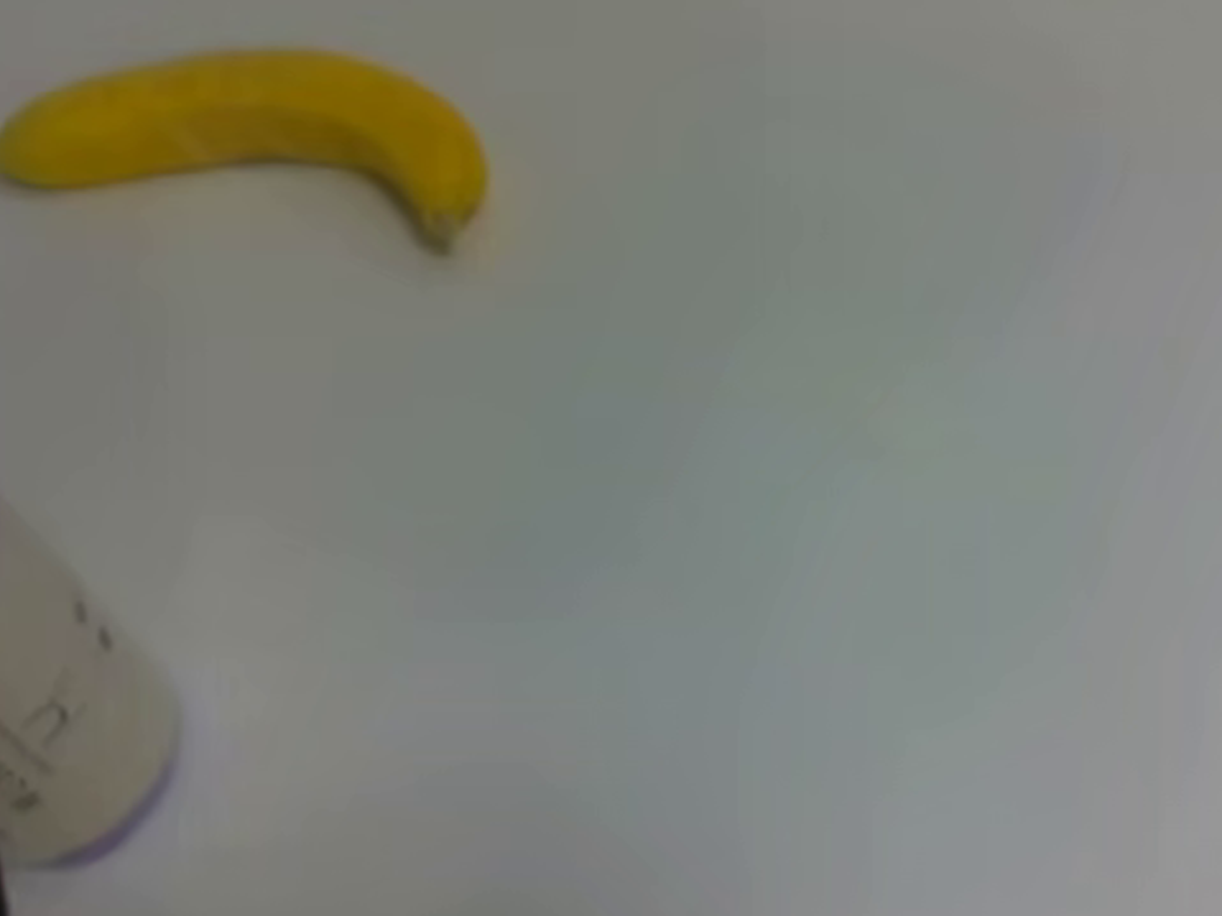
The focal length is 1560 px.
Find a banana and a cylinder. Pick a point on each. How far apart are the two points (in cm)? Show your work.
Banana: pixel (256, 116), depth ≈ 51.8 cm
Cylinder: pixel (26, 702), depth ≈ 34.1 cm
Gap in the image plane ≈ 16.9 cm
Depth gap = 51.8 − 34.1 = 17.7 cm
Straight-line distance = √(gap in the image plane² + depth gap²) = √(16.9² + 17.7²) = 24.5 cm
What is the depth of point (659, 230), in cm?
50.2
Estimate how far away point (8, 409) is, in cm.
47.5
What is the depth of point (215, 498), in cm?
45.2
